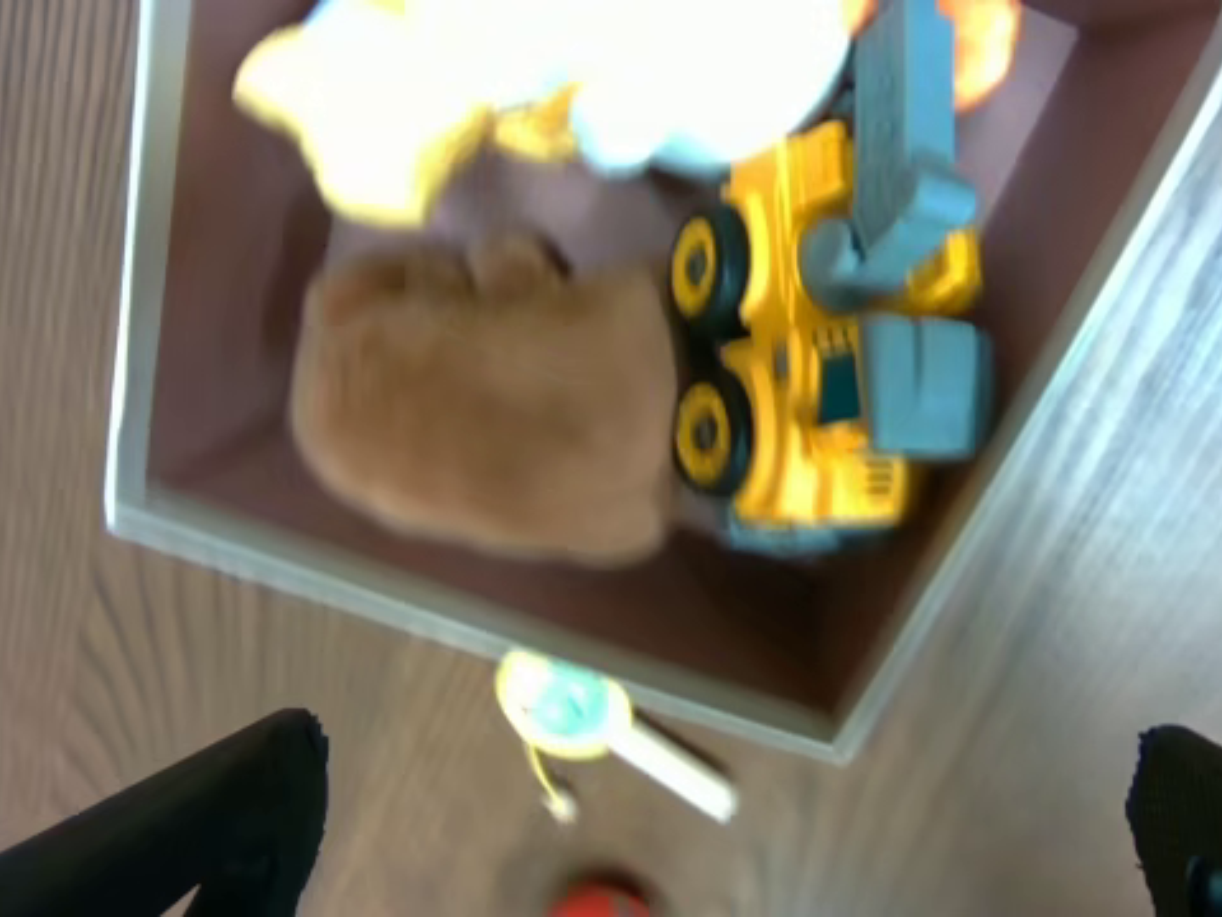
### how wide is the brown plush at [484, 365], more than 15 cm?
No

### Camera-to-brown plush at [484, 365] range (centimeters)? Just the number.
19.0

